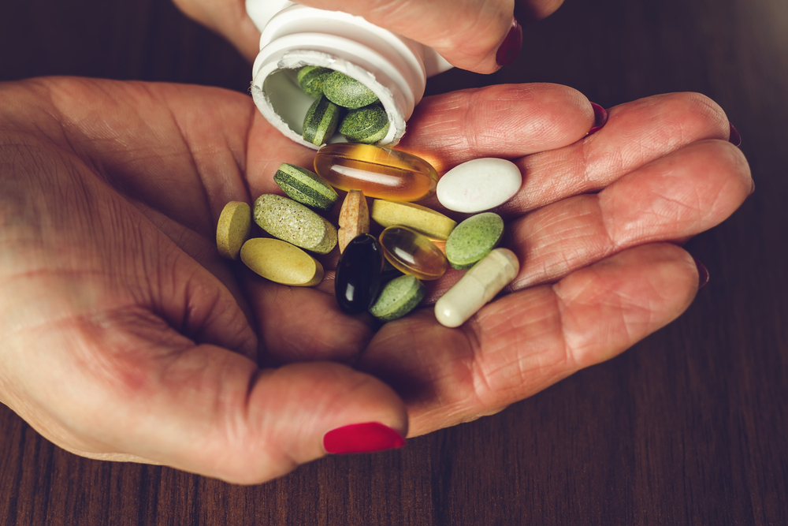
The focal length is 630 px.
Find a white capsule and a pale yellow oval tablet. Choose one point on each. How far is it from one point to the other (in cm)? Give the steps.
White capsule: pixel (477, 287), depth ≈ 11.8 cm
Pale yellow oval tablet: pixel (413, 218), depth ≈ 13.6 cm
Difference across the image ≈ 1.8 cm
Depth difference = 13.6 - 11.8 = 1.8 cm
Distance = √(difference across the image² + depth difference²) = √(1.8² + 1.8²) = 2.5 cm
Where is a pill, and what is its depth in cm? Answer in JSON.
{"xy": [376, 171], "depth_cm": 13.7}
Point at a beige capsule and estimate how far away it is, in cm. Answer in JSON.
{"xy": [281, 262], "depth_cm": 12.7}
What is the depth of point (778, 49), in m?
0.18
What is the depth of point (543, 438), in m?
0.14
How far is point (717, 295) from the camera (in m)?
0.15
